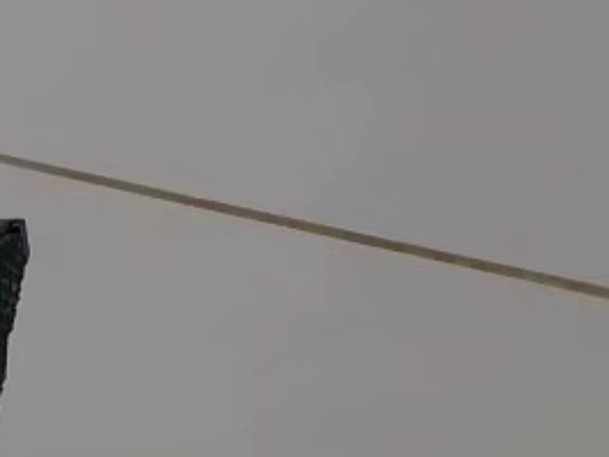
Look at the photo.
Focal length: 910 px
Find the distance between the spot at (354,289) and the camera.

Roughly 23.5 centimeters from the viewpoint.

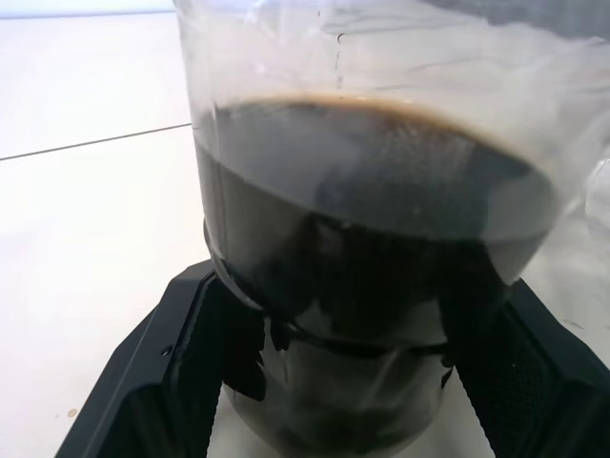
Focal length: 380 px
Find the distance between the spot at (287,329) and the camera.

Roughly 6.5 centimeters from the viewpoint.

